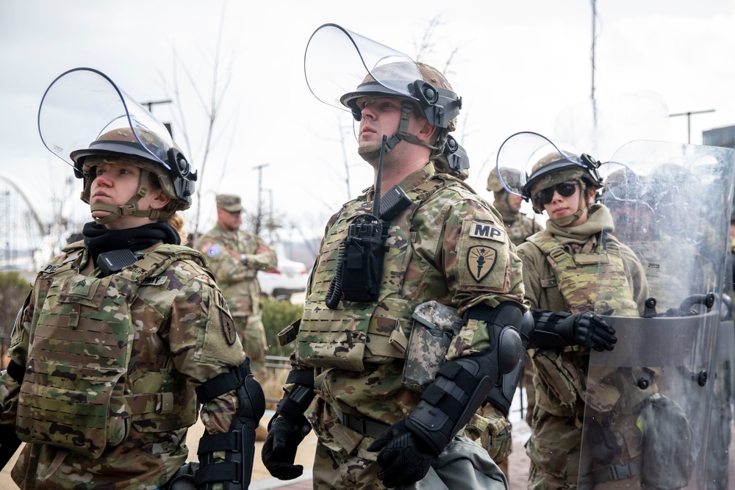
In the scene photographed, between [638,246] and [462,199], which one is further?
[638,246]

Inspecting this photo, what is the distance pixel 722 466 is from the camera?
371cm

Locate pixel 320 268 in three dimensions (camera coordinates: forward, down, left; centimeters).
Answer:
(333, 10, 21)

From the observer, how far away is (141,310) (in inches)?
117

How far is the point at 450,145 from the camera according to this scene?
356 centimetres

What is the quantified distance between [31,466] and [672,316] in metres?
2.94

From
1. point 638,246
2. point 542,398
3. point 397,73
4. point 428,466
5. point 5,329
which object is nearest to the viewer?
point 428,466

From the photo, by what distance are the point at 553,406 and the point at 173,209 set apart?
2.52 meters

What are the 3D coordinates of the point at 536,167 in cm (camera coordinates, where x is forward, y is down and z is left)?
(460, -48, -104)

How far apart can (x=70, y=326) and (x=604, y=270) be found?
2.57 metres

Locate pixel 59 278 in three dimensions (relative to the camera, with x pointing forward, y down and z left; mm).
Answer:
(3137, 139, 1292)

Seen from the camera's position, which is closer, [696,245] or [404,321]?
[404,321]

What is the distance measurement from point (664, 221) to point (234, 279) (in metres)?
6.69

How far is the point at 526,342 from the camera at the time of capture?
3.17m

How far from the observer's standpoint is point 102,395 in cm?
283

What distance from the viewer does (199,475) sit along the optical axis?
2.81 m

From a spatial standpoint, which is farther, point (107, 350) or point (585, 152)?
point (585, 152)

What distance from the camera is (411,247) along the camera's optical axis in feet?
10.1

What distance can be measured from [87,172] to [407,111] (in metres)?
1.45

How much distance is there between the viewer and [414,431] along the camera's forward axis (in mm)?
2641

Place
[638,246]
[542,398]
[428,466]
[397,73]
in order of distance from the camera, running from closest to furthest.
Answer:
[428,466] < [397,73] < [638,246] < [542,398]

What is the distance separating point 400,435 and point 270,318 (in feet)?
33.8

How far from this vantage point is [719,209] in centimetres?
367
